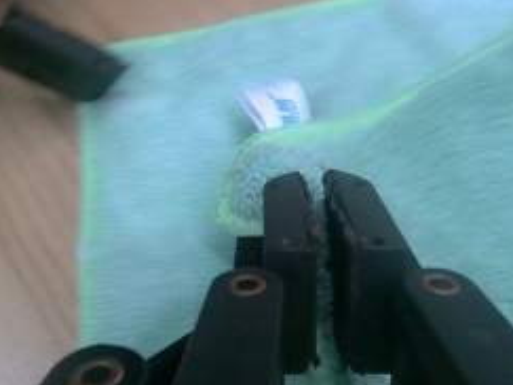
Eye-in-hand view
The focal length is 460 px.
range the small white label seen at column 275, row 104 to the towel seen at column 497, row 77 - 8.1 cm
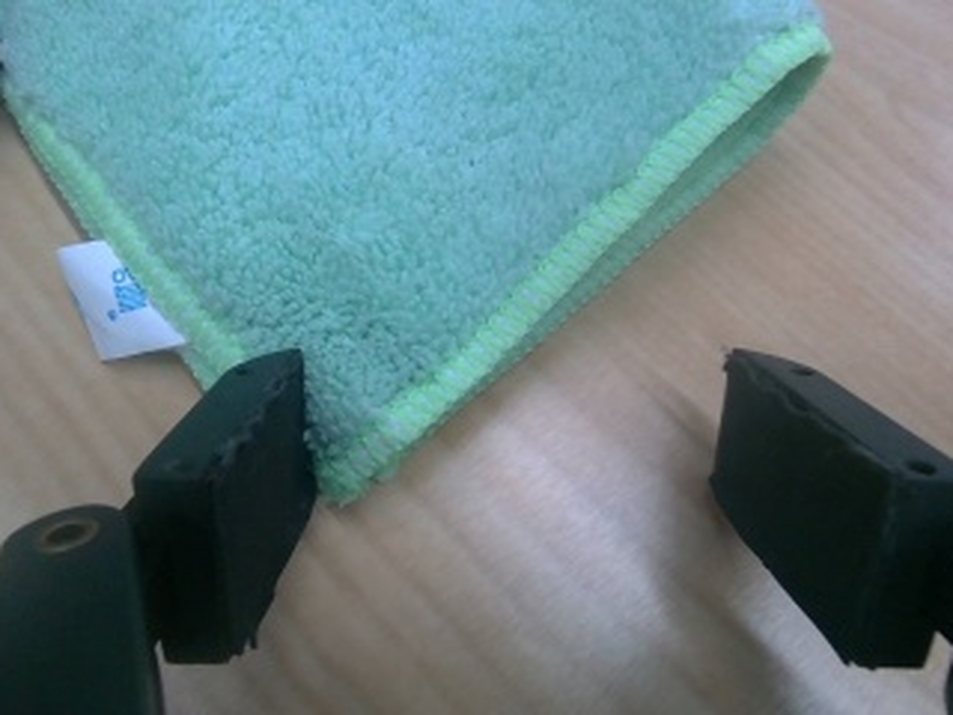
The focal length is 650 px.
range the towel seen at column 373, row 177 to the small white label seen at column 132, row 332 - 5.0 cm
